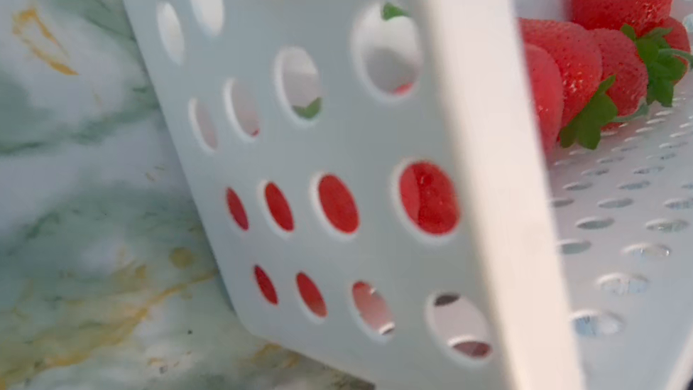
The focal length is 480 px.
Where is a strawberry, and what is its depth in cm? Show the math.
Location: (558, 37)
Endpoints: (548, 21), (589, 100)
Size in pixels = √((589 − 548)² + (100 − 21)²) = 89 px
True size ≈ 3.0 cm
Depth = focal length × true size / size in pixels = 480 × 3.0 / 89 = 16.2 cm
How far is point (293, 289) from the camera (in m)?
0.084
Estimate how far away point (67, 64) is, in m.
0.089
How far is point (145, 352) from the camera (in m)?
0.099
